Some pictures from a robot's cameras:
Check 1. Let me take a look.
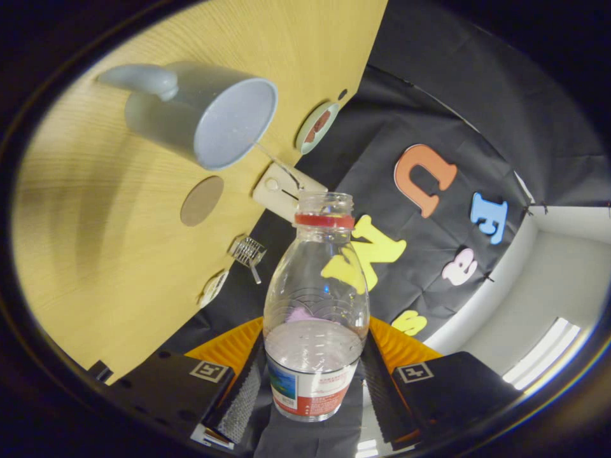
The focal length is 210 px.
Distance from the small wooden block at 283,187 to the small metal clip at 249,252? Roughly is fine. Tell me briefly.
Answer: roughly 0.29 metres
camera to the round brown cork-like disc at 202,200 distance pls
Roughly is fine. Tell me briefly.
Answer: 0.33 metres.
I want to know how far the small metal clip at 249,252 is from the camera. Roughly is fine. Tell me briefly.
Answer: 0.66 metres or so.
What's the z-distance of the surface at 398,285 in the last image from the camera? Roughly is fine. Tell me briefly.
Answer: Around 0.97 metres.
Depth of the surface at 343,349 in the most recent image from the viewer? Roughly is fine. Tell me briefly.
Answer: Maybe 0.09 metres.
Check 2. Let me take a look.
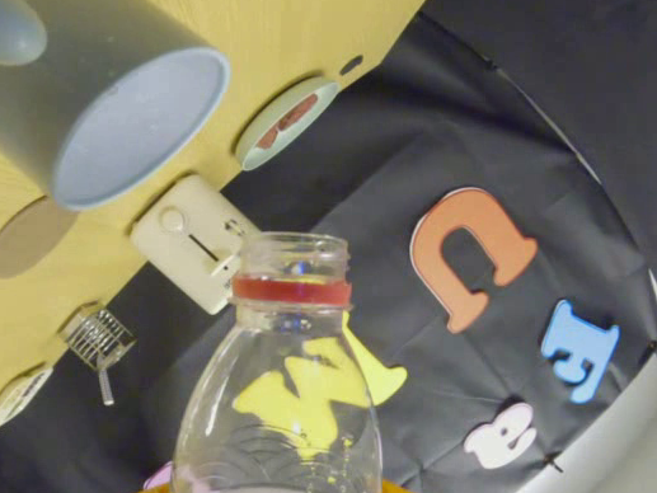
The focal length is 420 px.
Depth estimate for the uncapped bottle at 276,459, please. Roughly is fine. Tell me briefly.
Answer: Depth: 0.09 metres.
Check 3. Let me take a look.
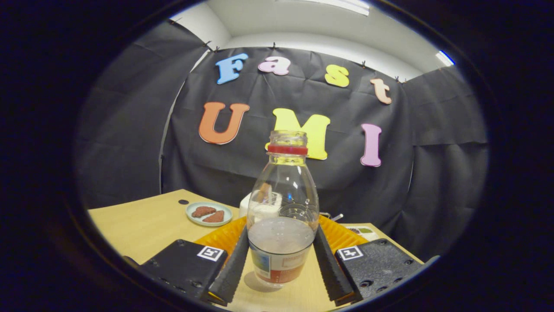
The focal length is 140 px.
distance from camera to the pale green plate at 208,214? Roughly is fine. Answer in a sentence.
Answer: I'd estimate 0.50 metres.
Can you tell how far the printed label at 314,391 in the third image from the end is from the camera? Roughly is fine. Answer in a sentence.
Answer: It's roughly 0.09 metres from the lens.
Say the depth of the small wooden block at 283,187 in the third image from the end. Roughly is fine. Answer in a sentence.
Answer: I'd say 0.48 metres.
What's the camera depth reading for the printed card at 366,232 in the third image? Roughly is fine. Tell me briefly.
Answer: Depth: 0.50 metres.
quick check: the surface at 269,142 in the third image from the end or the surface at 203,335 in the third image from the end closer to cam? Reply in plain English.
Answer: The surface at 269,142 in the third image from the end, by the look of it.
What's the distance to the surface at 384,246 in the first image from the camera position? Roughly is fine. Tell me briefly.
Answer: About 0.90 metres from the camera.
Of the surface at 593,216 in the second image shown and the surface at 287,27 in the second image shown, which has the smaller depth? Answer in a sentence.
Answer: It's the surface at 287,27 in the second image shown.
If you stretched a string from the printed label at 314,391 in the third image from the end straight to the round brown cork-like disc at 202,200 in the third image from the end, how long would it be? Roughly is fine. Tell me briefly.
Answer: Roughly 0.34 metres in a straight line.
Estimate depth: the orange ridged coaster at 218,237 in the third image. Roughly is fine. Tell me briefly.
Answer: About 0.09 metres.
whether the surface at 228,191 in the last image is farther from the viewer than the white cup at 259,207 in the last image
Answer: Yes.
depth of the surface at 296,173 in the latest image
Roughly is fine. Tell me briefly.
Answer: Roughly 0.10 metres from the viewpoint.
